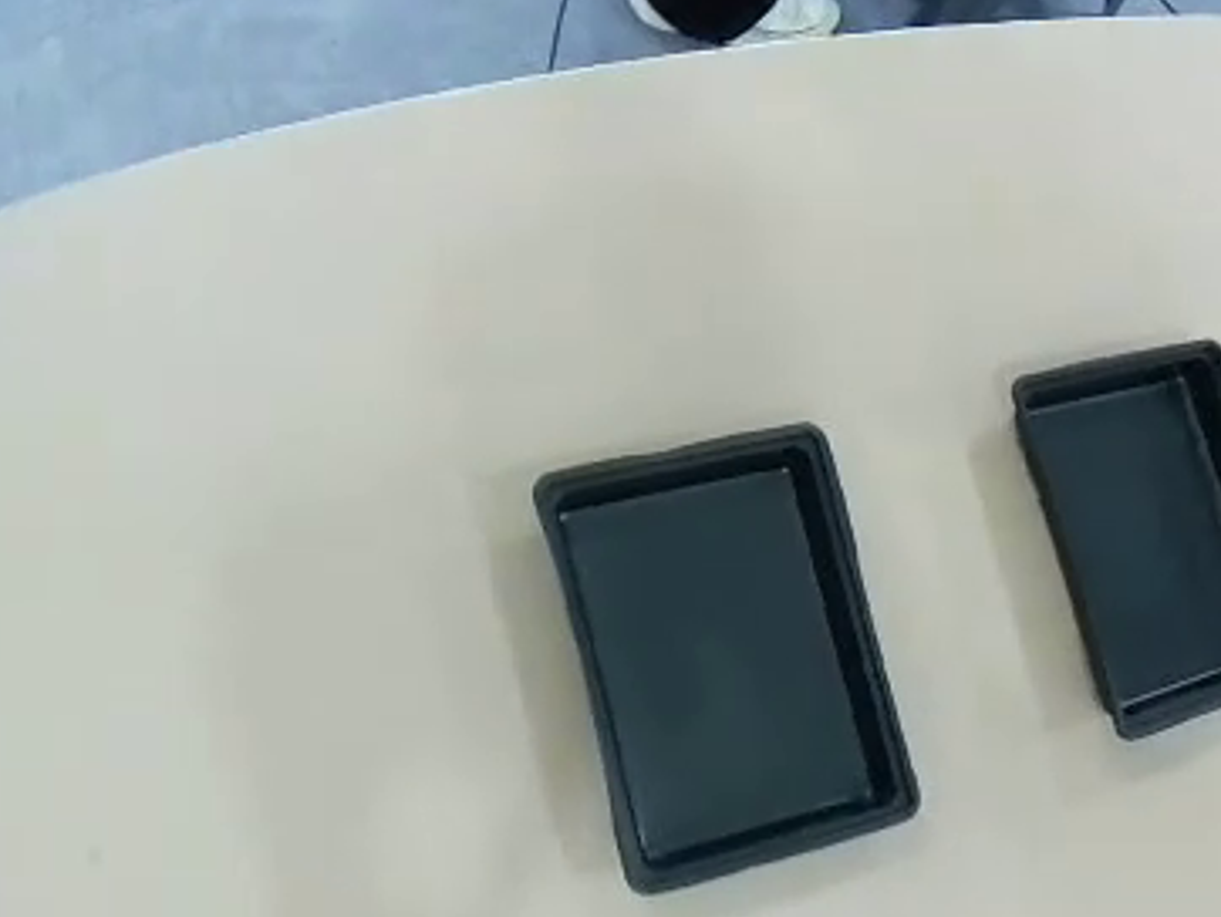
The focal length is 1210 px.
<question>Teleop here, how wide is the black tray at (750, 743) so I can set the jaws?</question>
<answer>approximately 131mm</answer>
